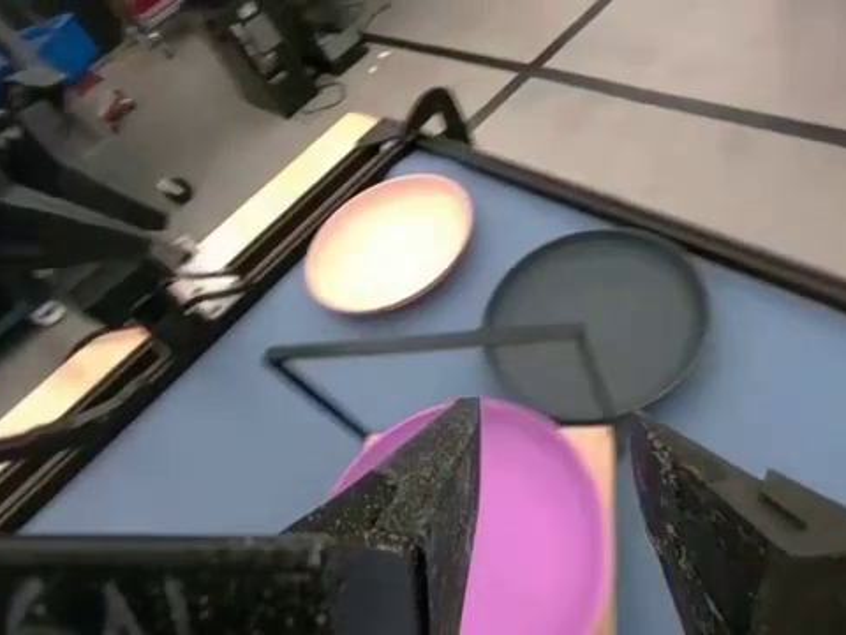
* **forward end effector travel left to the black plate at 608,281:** 40.1 cm
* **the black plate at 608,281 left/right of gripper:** right
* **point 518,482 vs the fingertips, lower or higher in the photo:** lower
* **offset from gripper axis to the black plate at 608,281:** right: 9.5 cm; down: 9.3 cm
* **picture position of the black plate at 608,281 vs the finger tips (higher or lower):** higher
